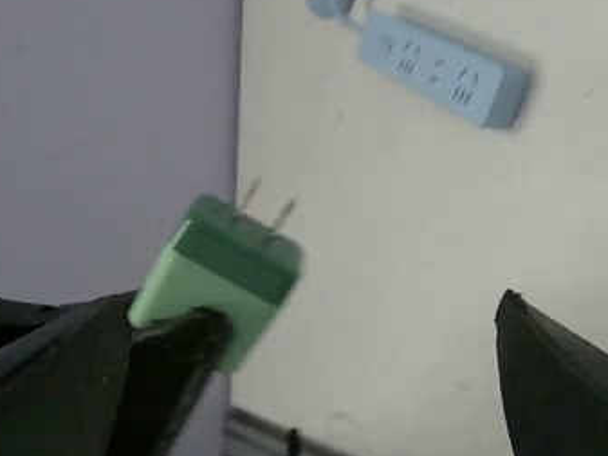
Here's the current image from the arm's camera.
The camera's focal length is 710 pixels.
<question>What forward distance along the tool axis separates the fingertips from the blue power strip at column 446, row 71? (Unit: millimeters) Number only.</question>
<answer>331</answer>
<question>Operator check: the blue power strip at column 446, row 71 left or right of TCP?</question>
<answer>right</answer>
